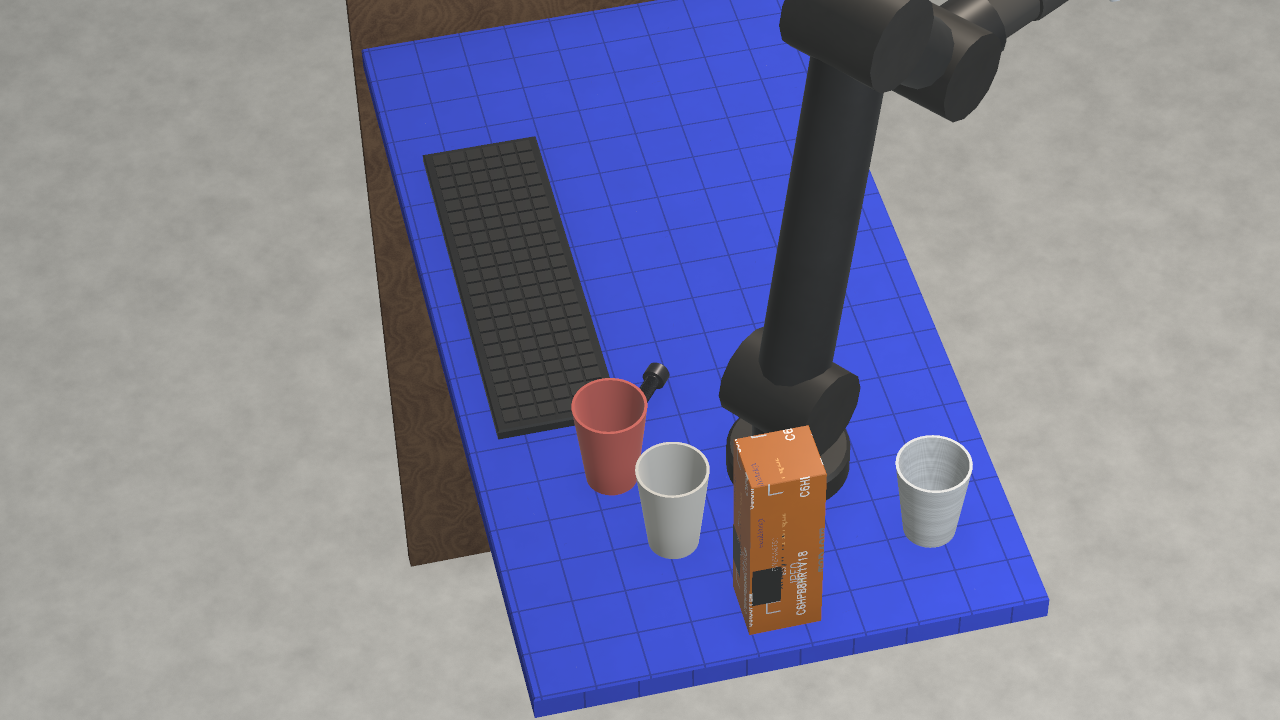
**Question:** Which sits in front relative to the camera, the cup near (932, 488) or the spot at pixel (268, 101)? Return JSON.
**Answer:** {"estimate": "cup near (932, 488)"}

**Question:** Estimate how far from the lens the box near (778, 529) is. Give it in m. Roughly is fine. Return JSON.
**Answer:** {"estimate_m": 2.9}

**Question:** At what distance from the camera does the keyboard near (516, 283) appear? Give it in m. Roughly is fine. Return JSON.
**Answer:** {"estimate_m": 3.4}

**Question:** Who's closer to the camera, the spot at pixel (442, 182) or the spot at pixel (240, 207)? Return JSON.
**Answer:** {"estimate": "spot at pixel (442, 182)"}

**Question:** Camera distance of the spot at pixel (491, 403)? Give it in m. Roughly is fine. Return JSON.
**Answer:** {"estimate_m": 3.3}

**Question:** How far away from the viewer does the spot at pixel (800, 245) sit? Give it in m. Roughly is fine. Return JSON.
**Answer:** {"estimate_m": 3.0}

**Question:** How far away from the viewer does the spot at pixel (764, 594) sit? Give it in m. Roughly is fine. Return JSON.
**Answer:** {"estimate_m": 3.0}

